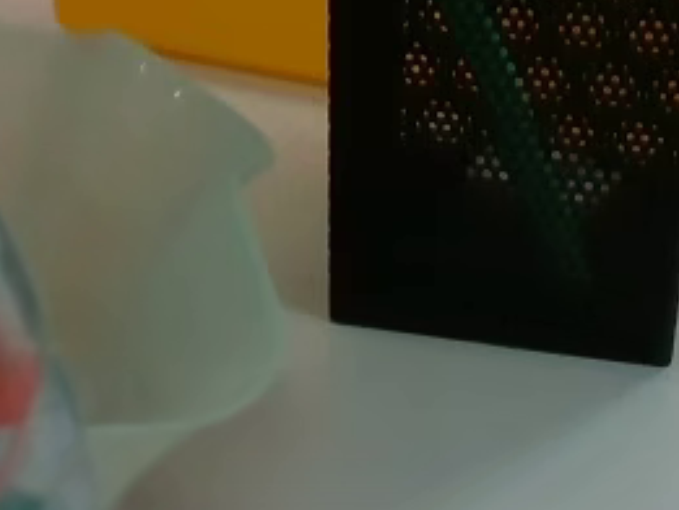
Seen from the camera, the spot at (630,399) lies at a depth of 310 mm.
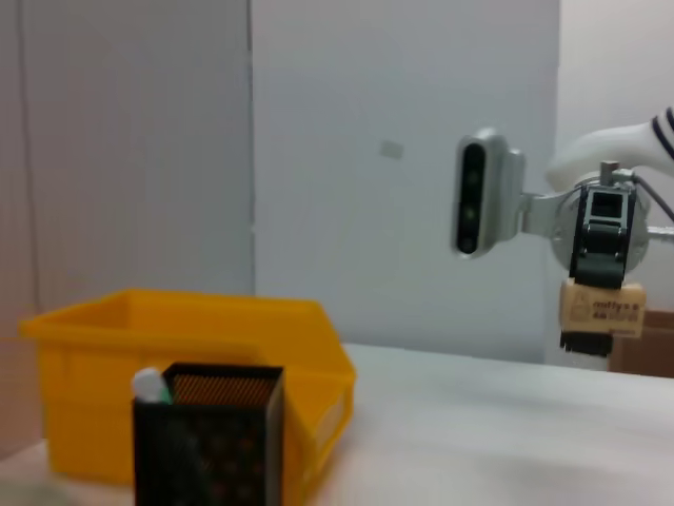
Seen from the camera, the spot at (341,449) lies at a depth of 543 mm.
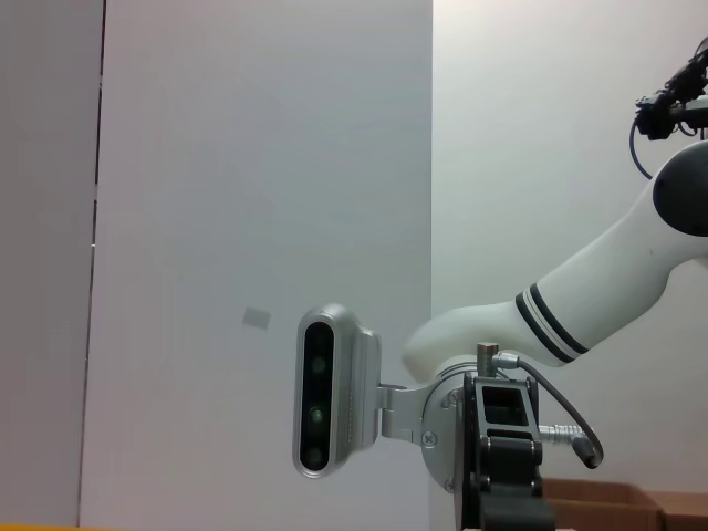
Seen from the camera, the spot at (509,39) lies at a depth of 2366 mm.
